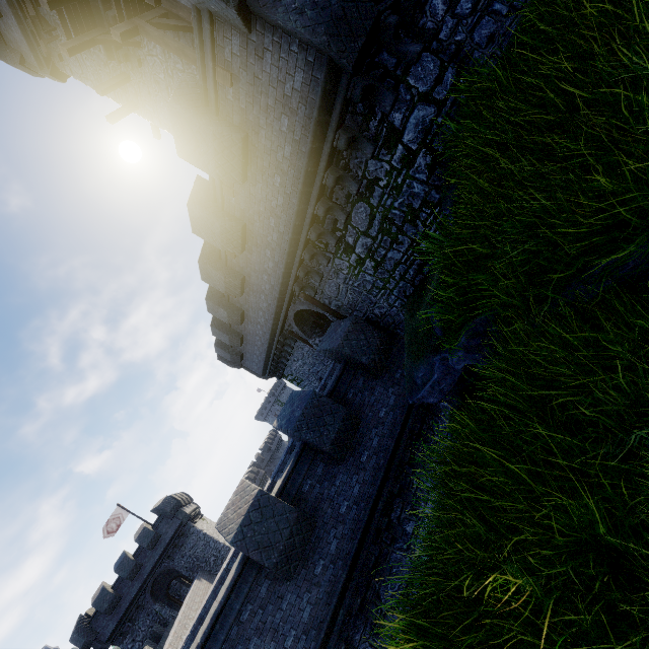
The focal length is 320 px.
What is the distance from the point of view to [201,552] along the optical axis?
31.4 m

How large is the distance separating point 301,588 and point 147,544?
30.2 meters

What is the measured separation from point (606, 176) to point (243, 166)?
7447mm

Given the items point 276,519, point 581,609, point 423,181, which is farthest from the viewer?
point 276,519

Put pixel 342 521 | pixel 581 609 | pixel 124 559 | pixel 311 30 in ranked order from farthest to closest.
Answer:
pixel 124 559
pixel 342 521
pixel 311 30
pixel 581 609

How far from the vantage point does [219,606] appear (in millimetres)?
7660

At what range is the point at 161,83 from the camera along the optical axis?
13750mm

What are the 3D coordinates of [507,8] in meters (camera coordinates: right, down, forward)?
(3.27, -5.65, 5.80)

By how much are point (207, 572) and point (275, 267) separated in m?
33.1

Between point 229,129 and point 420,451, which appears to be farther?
point 420,451

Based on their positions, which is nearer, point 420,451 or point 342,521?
point 342,521

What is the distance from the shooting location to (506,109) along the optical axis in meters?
4.07

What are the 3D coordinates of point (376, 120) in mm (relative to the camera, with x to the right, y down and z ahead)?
(1037, -4059, 6445)

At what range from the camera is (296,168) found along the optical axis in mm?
7648

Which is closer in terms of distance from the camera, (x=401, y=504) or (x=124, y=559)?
(x=401, y=504)

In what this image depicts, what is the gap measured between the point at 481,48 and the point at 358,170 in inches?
119

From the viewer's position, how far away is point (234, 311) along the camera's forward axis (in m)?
15.2

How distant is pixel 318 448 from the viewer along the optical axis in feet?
30.9

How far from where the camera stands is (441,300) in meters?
5.60

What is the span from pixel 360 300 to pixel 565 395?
28.5 ft

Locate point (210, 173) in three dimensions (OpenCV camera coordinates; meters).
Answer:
(-2.94, -3.88, 8.35)

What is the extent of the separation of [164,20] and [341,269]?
10342mm

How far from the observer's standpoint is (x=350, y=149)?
7.18m
